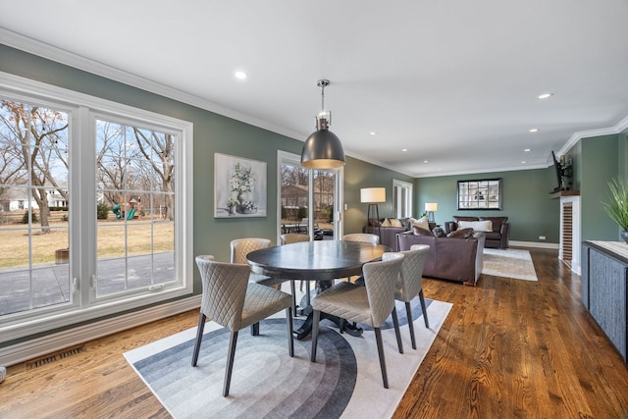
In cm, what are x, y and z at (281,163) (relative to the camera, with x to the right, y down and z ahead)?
(-52, -72, 405)

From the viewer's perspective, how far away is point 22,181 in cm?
200

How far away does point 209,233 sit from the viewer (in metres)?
3.11

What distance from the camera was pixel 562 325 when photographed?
254cm

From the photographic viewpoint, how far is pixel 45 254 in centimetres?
208

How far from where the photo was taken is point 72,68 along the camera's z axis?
2125mm

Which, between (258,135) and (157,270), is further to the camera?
(258,135)

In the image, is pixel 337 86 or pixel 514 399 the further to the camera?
pixel 337 86

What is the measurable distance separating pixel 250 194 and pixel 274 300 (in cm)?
196

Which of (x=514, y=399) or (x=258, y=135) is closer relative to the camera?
(x=514, y=399)

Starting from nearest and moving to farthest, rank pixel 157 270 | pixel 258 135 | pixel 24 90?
pixel 24 90 < pixel 157 270 < pixel 258 135

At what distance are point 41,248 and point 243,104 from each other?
2317 mm

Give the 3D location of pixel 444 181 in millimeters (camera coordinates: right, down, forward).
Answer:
(4573, -993, 9016)

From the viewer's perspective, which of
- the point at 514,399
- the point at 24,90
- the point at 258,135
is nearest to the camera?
the point at 514,399

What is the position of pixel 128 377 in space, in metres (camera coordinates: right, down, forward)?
(-1.26, 1.14, 1.76)

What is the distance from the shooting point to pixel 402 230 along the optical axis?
5.64 meters

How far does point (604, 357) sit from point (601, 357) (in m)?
0.03

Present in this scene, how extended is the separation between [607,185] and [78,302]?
6.99m

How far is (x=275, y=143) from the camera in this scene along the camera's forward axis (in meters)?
3.97

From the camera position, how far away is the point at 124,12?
163 cm

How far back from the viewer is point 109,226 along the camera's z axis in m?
2.40

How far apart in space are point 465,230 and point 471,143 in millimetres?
2042

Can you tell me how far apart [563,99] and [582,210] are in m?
2.42
